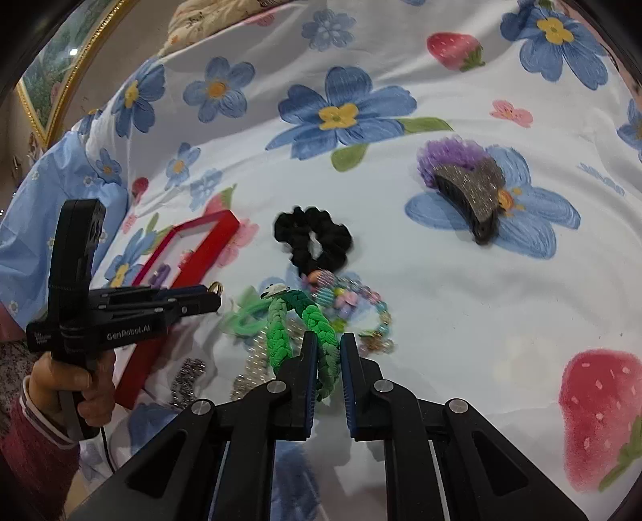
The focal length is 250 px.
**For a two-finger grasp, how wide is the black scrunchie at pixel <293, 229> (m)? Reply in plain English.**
A gripper closing on the black scrunchie at pixel <293, 229> needs an opening of about 0.046 m.

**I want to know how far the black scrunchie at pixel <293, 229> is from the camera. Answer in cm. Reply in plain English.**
The black scrunchie at pixel <293, 229> lies at roughly 23.0 cm from the camera.

